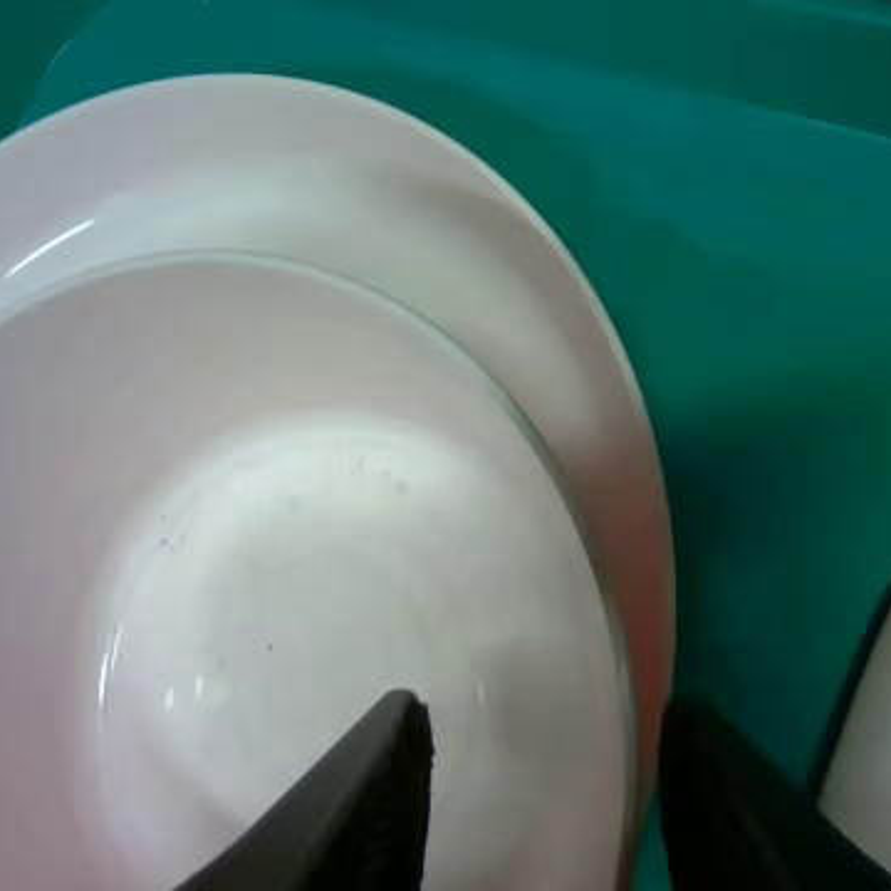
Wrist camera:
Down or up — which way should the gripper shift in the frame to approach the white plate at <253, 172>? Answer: Up.
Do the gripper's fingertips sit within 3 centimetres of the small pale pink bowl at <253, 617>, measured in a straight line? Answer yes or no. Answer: No.
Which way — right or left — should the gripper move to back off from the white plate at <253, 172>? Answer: Right.
